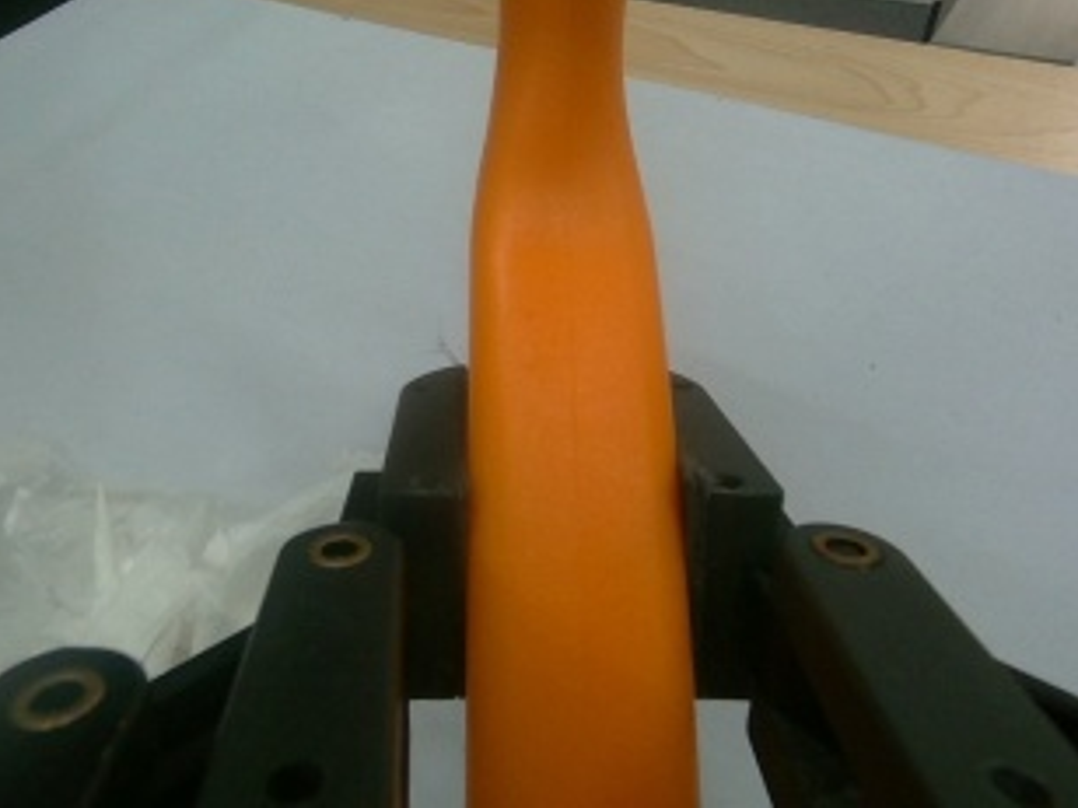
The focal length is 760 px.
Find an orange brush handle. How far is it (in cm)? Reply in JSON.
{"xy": [579, 624], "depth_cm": 7.5}
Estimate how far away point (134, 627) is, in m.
0.134
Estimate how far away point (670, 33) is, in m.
0.356
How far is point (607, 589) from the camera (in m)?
0.076
